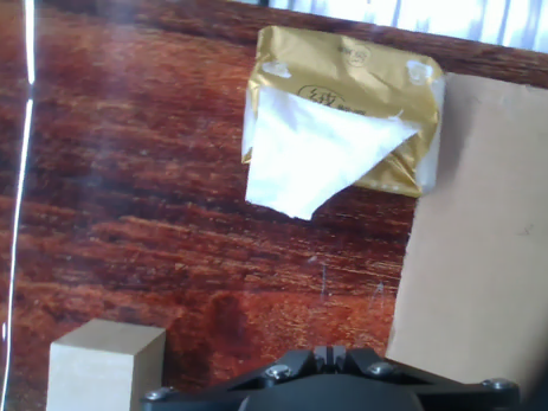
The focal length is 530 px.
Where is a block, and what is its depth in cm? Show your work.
Pixel: (105, 357)
Opposite edges: (48, 371), (159, 378)
Span in the image = sqrt((159 - 48)^2 + (378 - 371)^2) = 111 px
Actual span ≈ 7.5 cm
Distance = focal length * actual span / span in the image = 530 * 7.5 / 111 = 35.8 cm
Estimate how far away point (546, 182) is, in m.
0.393
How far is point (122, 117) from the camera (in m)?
0.399
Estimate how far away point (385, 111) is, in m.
0.346
